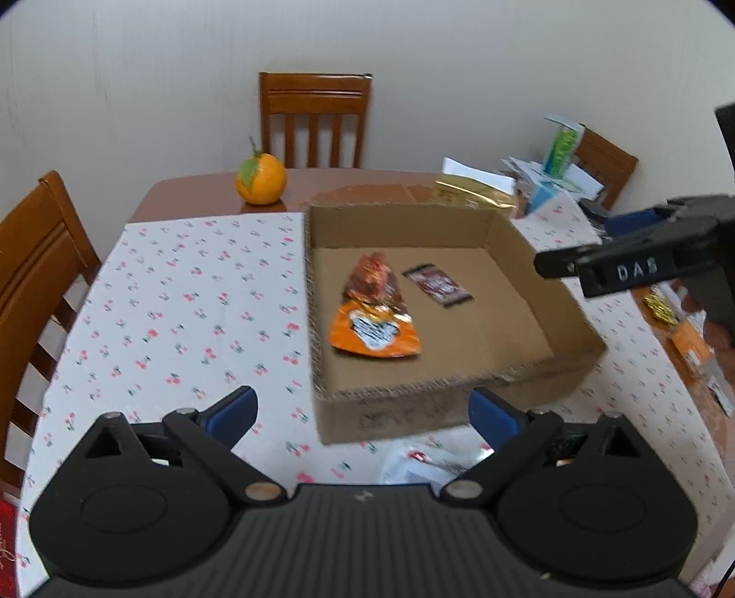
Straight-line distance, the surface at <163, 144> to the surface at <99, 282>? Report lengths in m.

That's roughly 0.970 metres.

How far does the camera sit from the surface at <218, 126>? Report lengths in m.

I'd estimate 1.014 metres.

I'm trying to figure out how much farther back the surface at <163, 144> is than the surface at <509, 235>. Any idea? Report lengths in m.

That's about 0.610 metres.

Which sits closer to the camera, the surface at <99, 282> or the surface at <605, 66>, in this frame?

Looks like the surface at <99, 282>.

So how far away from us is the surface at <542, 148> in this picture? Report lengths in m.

It's roughly 1.283 metres from the lens.

